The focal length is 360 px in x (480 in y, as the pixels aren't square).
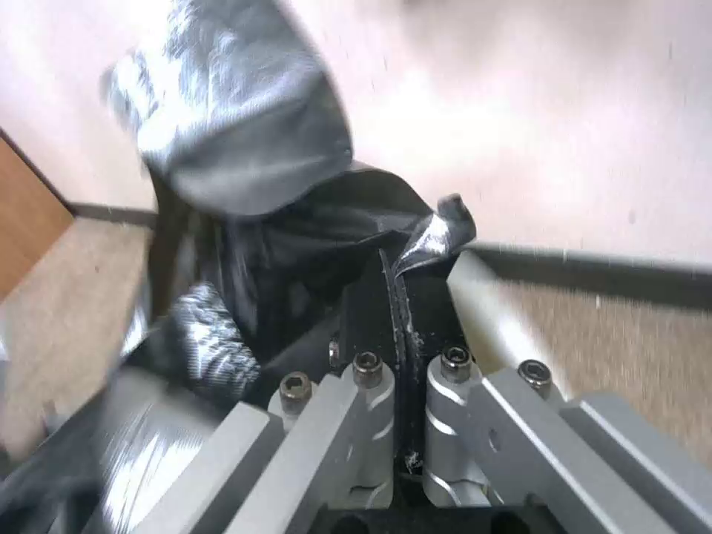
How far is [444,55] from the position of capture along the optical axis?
0.412 m

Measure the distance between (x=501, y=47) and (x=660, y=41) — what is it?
0.441 ft

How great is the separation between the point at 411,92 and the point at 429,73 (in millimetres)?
32

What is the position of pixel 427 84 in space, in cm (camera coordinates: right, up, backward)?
(8.7, 16.8, -44.3)

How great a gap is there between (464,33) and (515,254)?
258mm

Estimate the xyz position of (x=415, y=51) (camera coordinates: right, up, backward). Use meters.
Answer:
(0.070, 0.191, -0.425)

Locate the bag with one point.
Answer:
(438, 230)

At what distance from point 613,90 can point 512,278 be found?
0.243 m

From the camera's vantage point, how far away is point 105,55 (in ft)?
2.219

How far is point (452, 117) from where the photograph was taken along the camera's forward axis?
0.455 m

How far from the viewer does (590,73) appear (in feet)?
1.182

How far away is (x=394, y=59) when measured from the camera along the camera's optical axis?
0.441 m

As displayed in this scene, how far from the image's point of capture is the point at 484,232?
0.543m

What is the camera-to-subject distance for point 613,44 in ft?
1.108

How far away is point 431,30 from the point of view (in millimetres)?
402
